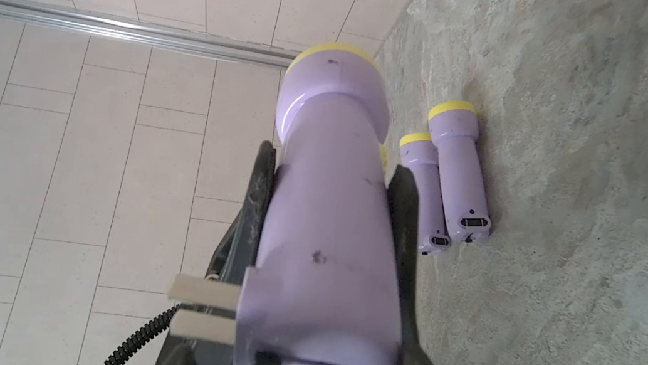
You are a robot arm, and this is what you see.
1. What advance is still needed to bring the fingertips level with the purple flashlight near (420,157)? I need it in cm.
Approx. 34.3cm.
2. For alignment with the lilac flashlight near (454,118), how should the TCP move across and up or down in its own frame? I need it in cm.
It's 15.8cm right and 9.6cm down in the gripper's frame.
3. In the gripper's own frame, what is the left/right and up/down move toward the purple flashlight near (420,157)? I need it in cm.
Shift 14.1cm right and 15.6cm down.
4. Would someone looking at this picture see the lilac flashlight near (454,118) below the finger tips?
No.
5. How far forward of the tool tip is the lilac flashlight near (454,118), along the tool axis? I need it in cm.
Close to 31.3cm.
